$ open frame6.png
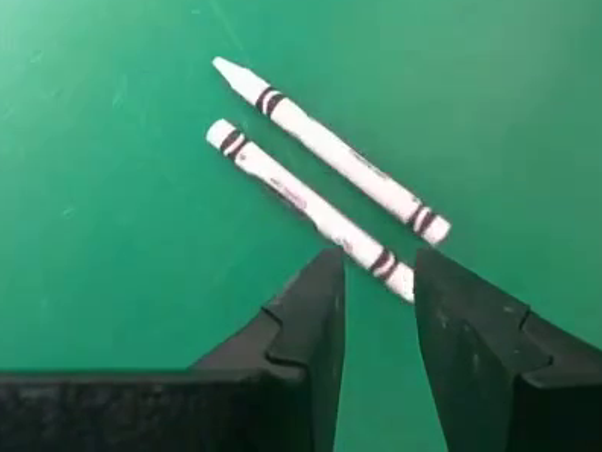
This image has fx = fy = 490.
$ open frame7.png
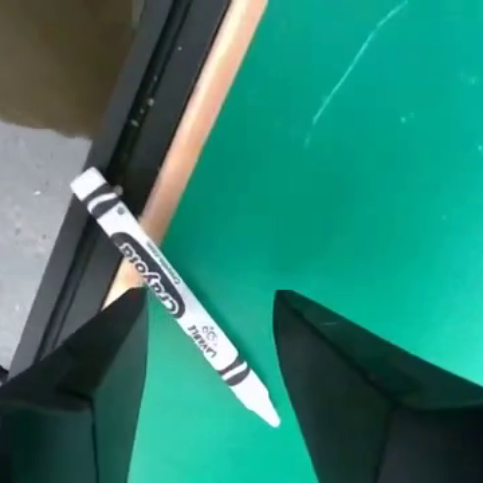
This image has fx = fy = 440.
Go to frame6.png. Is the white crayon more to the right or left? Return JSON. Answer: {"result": "right"}
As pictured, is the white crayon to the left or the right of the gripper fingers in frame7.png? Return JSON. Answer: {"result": "left"}
